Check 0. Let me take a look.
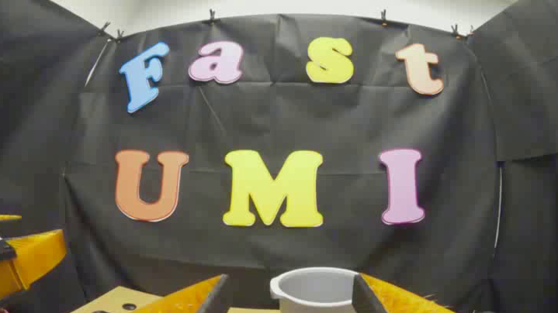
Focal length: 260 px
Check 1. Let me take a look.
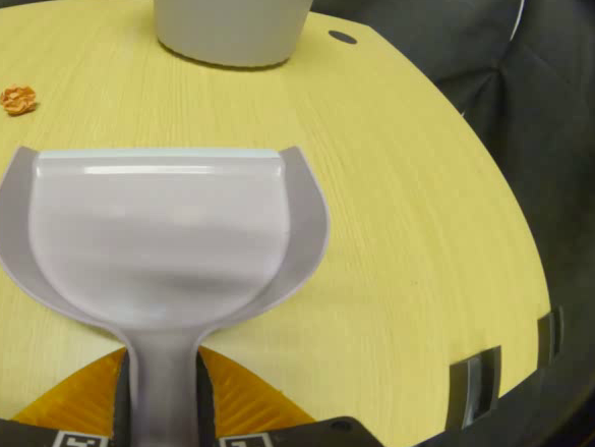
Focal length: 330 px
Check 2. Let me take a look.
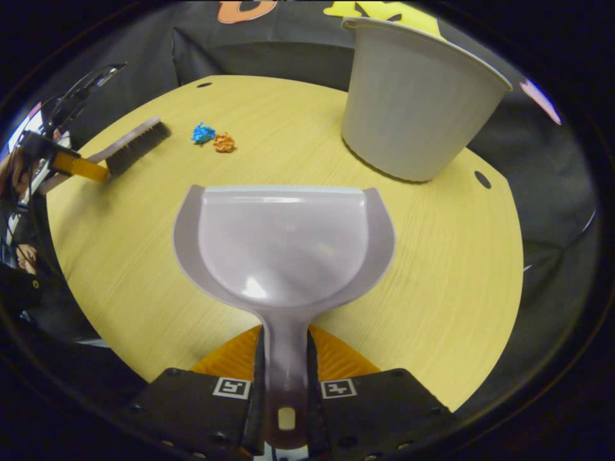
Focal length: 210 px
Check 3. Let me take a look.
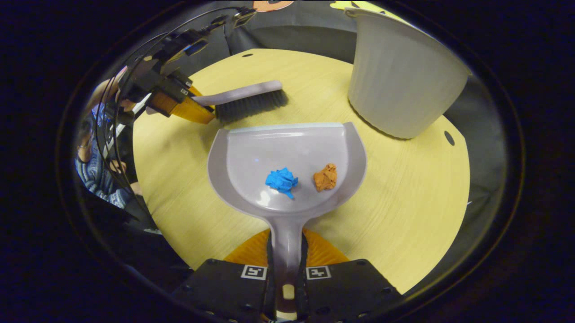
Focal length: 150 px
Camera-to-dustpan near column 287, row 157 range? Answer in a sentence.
From the viewpoint of this photo, the dustpan near column 287, row 157 is 0.187 m away.
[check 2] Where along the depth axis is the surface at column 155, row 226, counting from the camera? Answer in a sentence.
From the lens, the surface at column 155, row 226 is about 0.183 m away.
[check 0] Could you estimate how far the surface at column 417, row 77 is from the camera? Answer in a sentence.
From the lens, the surface at column 417, row 77 is about 1.020 m away.
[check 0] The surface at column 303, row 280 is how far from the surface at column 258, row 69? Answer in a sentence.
The surface at column 258, row 69 and the surface at column 303, row 280 sit about 0.962 m from each other.
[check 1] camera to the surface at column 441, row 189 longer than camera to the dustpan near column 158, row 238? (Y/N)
Y
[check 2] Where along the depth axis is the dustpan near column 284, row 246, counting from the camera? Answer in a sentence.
The camera sees the dustpan near column 284, row 246 at a depth of 0.176 m.
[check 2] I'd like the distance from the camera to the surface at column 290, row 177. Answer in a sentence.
The z-distance from the camera to the surface at column 290, row 177 is 0.233 m.
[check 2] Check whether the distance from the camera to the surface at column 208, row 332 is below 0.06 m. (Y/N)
N
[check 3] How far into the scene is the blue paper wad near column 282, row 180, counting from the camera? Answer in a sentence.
The estimated depth of the blue paper wad near column 282, row 180 from the camera is 0.162 m.
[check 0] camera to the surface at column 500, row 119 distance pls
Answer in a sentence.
Looking through the camera, the surface at column 500, row 119 is about 0.811 m away.
